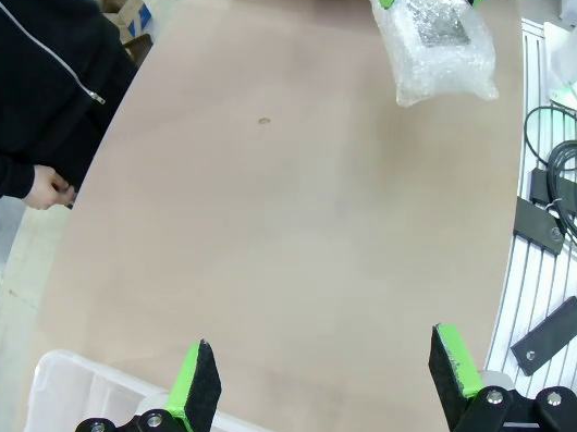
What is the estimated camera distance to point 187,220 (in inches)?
19.81

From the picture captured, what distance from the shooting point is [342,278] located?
461 millimetres

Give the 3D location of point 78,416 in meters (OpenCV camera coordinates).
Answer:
(-0.287, 0.267, 0.431)

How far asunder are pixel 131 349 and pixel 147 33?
6.065ft

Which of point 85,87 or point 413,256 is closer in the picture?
point 413,256

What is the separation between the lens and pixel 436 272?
0.449 m

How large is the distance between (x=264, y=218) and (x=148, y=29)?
1.809 metres

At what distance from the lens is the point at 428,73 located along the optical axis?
270 mm

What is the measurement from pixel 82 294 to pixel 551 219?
2.466ft

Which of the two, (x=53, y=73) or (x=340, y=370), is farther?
(x=53, y=73)

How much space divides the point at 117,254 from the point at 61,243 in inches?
4.08

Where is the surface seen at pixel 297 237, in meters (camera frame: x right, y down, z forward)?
(0.011, 0.026, 0.481)

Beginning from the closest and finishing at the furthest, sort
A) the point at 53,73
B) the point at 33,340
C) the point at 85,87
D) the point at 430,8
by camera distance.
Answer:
1. the point at 430,8
2. the point at 33,340
3. the point at 53,73
4. the point at 85,87

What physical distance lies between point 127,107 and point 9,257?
4.728ft

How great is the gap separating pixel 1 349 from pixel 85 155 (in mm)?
1324

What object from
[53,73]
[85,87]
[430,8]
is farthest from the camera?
[85,87]

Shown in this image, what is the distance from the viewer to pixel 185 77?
57.2cm

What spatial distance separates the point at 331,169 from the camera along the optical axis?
50.2 cm

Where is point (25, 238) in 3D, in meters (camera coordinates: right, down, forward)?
(-1.198, 0.091, 1.515)

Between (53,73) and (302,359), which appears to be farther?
(53,73)

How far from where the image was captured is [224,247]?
488mm

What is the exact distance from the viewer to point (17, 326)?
1.404 meters

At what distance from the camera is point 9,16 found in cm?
42.7
